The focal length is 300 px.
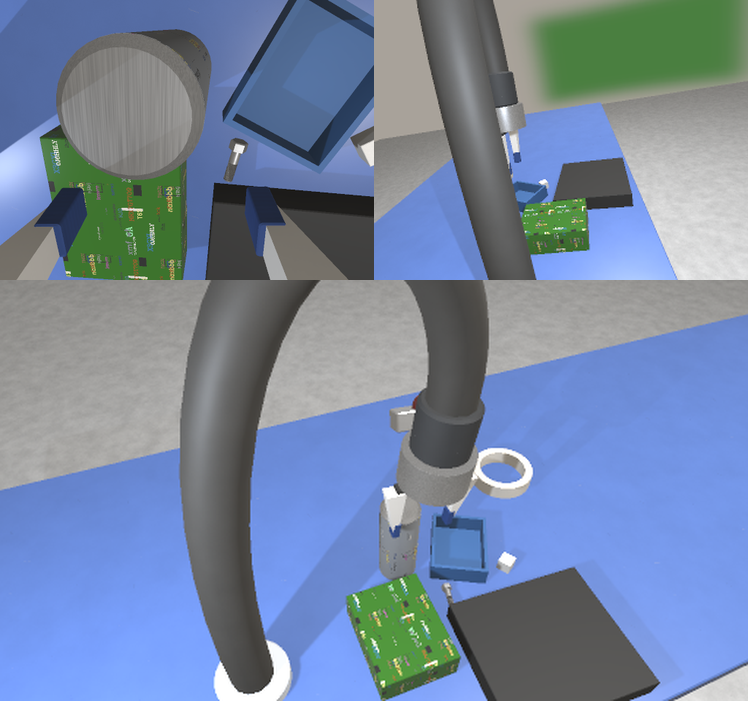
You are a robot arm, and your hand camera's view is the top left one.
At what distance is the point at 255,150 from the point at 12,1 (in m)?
0.217

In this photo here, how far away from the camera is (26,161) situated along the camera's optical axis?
0.268 m

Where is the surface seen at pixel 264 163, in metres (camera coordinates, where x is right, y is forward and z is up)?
(0.064, 0.247, -0.020)

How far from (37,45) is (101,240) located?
6.32 inches

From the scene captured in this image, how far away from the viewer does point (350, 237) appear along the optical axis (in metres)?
0.228

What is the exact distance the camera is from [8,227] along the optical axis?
0.297m

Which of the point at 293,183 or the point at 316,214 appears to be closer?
the point at 316,214

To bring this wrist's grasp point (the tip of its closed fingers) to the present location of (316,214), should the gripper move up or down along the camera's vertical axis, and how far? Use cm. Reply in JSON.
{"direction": "down", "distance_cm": 3.1}

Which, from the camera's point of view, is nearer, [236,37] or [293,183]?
[236,37]

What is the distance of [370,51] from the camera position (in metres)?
0.207

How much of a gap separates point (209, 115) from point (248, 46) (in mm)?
59

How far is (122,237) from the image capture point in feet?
0.766

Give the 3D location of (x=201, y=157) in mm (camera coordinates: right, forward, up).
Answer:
(13, 250, -14)

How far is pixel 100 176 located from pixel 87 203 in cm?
2.6

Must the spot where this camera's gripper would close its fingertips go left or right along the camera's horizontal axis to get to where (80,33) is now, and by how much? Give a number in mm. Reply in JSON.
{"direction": "left", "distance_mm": 72}

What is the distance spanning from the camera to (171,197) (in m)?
0.217

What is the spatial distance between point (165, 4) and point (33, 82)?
0.123 metres

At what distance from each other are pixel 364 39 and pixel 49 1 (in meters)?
0.224

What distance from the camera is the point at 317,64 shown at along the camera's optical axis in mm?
213

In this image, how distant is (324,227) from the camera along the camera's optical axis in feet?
0.744

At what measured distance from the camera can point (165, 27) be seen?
8.53 inches

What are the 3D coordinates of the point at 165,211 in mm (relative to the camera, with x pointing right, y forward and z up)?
(-16, 221, -53)

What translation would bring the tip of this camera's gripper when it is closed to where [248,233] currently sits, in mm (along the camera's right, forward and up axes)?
(57, 118, -50)

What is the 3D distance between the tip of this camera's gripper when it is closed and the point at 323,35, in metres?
0.166
